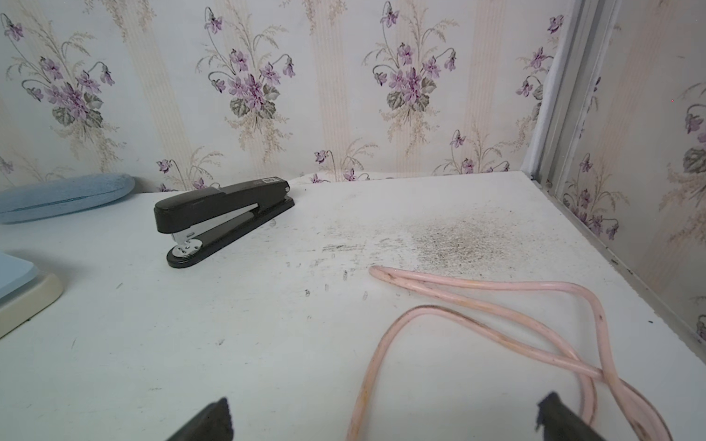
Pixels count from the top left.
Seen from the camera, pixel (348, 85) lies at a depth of 454 mm.
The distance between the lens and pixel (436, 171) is 507 mm.
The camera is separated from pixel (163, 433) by 202 mm.
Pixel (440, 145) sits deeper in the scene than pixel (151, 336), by 220 mm.
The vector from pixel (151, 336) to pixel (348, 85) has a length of 361 mm.
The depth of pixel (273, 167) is 505 mm.
